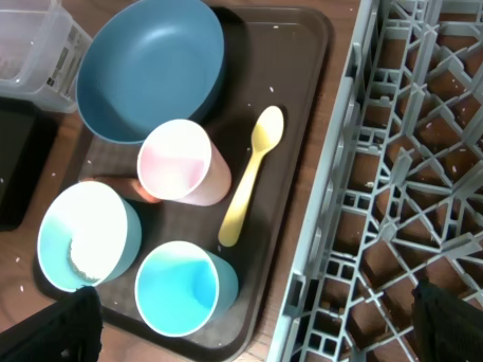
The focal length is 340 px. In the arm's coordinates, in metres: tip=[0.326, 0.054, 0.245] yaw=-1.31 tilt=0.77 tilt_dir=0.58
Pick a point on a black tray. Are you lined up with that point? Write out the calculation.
Black tray: pixel (276, 36)
Going straight down, the gripper lands at: (329, 300)
Offset right in the image: about -0.044 m
Offset up in the image: about 0.307 m
Image right, in the arm's axes = (cos(yaw), sin(yaw)) = (cos(-1.31), sin(-1.31)) = (0.258, -0.966)
Image up, in the arm's axes = (-sin(yaw), cos(yaw)) = (0.966, 0.258)
Move = offset right * image right + offset up * image up = -0.044 * (0.258, -0.966) + 0.307 * (0.966, 0.258) = (0.285, 0.122) m
Goal = tip + move = (0.326, 0.054) + (0.285, 0.122) = (0.611, 0.176) m
Length of the move = sqrt(0.285^2 + 0.122^2) = 0.310 m
Lined up (within 0.02 m)? 0.310 >= 0.02, so no
